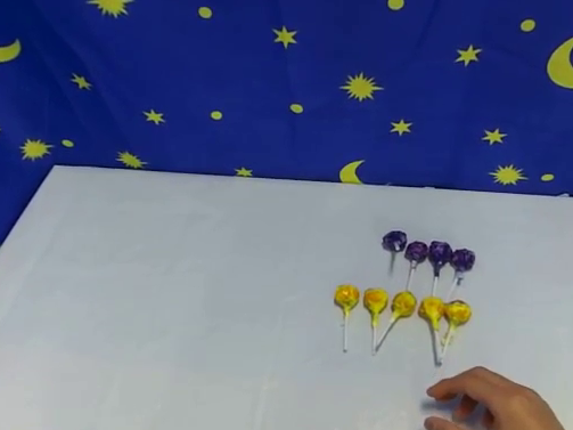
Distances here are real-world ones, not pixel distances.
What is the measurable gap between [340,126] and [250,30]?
166 mm

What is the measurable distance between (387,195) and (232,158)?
21.5cm

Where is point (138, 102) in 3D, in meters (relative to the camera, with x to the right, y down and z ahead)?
(-0.173, -0.147, 0.649)

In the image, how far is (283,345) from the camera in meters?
0.578

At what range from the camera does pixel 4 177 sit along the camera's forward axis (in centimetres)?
71.6

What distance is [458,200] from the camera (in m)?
0.696

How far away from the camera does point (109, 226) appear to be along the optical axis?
713 millimetres

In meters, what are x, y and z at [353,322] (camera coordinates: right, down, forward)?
(0.074, 0.130, 0.582)

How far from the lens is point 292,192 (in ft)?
2.419

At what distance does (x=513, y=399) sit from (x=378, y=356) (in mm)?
160

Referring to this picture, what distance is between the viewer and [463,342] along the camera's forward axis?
555 mm

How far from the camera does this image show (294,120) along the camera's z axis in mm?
643

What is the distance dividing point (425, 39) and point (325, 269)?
0.300m

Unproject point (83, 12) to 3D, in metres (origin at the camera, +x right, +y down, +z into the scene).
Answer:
(-0.200, -0.223, 0.548)

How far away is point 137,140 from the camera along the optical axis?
0.720 m

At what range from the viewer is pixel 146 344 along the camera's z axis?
59.8 centimetres
